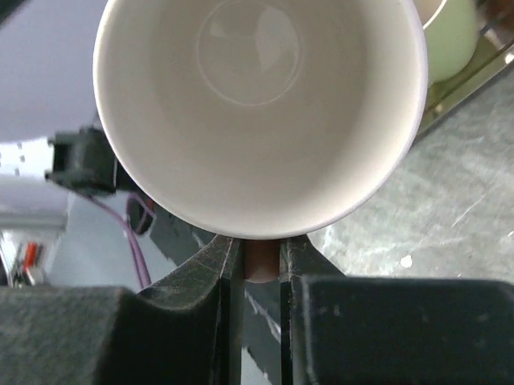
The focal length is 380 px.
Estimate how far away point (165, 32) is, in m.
0.116
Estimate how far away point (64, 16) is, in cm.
67.6
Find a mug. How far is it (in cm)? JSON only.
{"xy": [261, 62], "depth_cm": 14.9}
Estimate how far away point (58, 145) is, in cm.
48.8
